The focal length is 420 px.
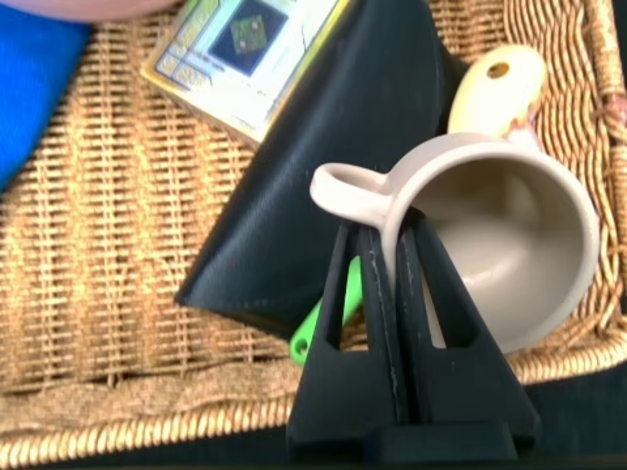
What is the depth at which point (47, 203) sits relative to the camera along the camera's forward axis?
20.2 cm

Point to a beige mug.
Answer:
(511,242)

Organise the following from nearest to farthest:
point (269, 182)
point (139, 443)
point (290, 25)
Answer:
point (139, 443) → point (269, 182) → point (290, 25)

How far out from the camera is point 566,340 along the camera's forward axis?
162mm

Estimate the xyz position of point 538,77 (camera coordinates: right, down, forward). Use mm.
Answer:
(98, -69, 175)

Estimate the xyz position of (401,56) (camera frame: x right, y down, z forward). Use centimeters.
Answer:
(3.9, -7.9, 18.4)

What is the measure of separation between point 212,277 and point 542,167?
0.12m

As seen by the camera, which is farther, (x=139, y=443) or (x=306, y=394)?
(x=139, y=443)

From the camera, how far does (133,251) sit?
203 mm

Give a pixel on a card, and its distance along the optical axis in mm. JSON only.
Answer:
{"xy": [244, 52], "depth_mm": 194}

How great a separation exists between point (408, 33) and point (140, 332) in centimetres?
18.2

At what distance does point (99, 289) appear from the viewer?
0.20 m

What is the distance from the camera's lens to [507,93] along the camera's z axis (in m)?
0.18

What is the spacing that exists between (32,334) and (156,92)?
0.407 feet

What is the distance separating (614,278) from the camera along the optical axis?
162 mm

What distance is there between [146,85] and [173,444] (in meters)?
0.17

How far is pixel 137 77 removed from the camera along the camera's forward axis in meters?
0.21

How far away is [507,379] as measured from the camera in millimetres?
68

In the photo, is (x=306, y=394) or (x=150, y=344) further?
(x=150, y=344)
